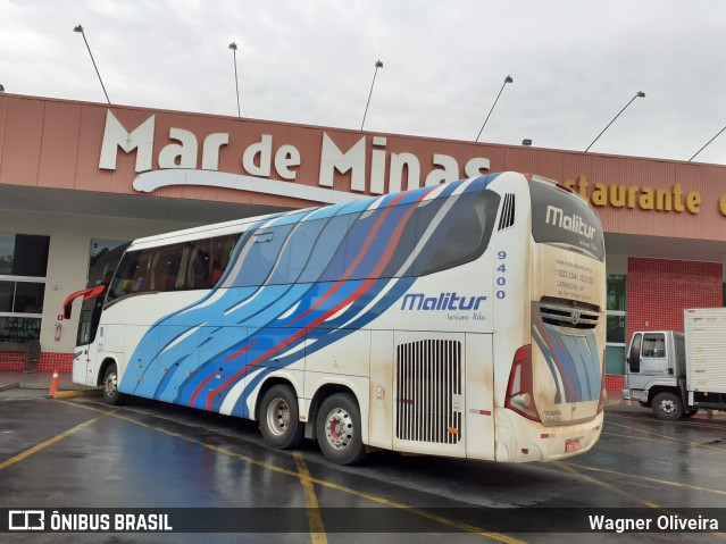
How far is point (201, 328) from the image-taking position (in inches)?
429

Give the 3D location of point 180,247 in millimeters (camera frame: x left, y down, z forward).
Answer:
(3732, -511, 11808)

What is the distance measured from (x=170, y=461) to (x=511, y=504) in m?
4.55

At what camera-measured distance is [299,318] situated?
9.05m

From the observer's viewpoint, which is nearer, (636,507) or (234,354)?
(636,507)

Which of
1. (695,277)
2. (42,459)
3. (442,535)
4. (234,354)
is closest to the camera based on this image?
(442,535)

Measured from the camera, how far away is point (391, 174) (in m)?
17.4

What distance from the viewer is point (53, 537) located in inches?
196

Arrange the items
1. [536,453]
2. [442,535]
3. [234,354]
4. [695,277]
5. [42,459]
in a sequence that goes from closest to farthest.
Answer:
[442,535]
[536,453]
[42,459]
[234,354]
[695,277]

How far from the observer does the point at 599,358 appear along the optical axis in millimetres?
7856

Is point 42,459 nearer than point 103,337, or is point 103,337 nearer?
point 42,459

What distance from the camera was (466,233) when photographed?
7.14 meters

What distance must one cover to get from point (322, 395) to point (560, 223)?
423 centimetres

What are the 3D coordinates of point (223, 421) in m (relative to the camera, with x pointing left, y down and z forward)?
(2.86, 3.07, 11.86)

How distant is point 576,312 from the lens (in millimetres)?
7333

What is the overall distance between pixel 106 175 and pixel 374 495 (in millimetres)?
13216

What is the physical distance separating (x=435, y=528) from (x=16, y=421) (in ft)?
28.5

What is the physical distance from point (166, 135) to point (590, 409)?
1382cm

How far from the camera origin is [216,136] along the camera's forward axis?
16738 millimetres

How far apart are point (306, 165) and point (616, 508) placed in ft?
42.3

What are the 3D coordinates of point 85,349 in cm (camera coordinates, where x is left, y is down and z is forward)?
(702, 195, 1465)

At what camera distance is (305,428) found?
8923 mm

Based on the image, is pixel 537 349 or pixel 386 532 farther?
pixel 537 349
